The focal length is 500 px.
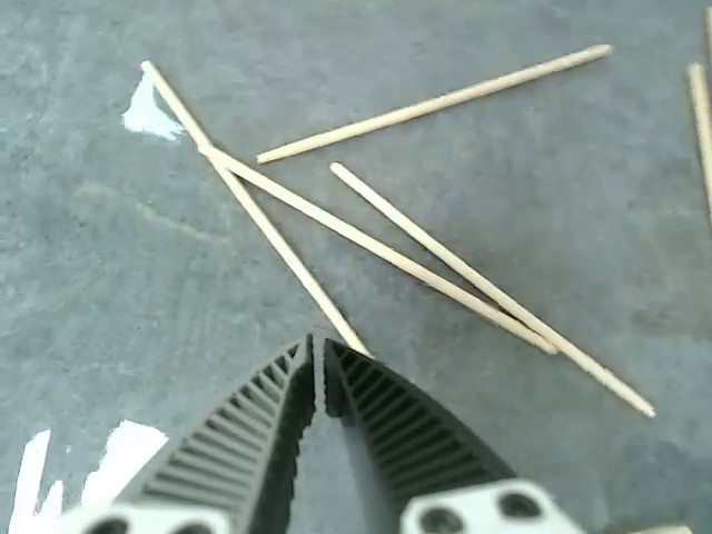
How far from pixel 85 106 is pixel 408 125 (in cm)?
15.6

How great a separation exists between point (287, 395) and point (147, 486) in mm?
32

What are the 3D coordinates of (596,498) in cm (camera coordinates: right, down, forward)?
(11.5, 11.0, 23.9)

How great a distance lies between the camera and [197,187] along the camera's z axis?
240 millimetres

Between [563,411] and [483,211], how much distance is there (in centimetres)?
10.3

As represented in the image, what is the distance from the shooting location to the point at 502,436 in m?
0.238

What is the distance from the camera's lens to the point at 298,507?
226mm

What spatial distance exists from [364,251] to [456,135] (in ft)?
0.251

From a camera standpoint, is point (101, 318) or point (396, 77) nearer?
point (101, 318)

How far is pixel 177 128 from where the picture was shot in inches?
9.56

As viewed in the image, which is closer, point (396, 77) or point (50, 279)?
point (50, 279)

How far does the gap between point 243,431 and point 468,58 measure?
9.09 inches

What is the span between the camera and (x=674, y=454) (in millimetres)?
245

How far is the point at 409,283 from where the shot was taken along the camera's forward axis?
243 mm

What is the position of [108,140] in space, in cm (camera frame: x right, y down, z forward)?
(-11.6, -6.0, 23.9)

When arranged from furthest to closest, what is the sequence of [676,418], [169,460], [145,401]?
[676,418], [145,401], [169,460]

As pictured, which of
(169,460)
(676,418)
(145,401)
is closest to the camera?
(169,460)

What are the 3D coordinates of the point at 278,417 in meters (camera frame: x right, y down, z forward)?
(-0.015, 0.029, 0.098)

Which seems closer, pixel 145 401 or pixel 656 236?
pixel 145 401

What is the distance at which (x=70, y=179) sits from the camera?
23.5cm

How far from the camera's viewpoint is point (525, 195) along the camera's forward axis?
0.253 meters

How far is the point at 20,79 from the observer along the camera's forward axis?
0.787ft

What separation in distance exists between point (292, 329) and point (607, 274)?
0.159 metres
